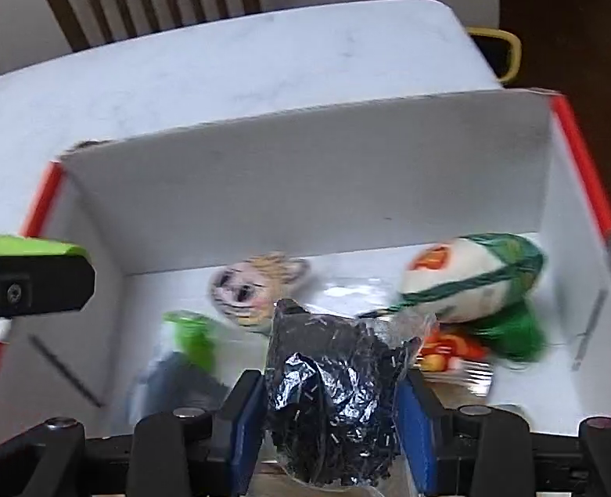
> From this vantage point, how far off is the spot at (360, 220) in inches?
13.6 inches.
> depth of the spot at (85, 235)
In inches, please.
13.0 inches.
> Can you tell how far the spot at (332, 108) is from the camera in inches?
11.3 inches.
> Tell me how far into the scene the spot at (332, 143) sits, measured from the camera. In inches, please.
11.9 inches.
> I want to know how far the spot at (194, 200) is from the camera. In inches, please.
13.2 inches.
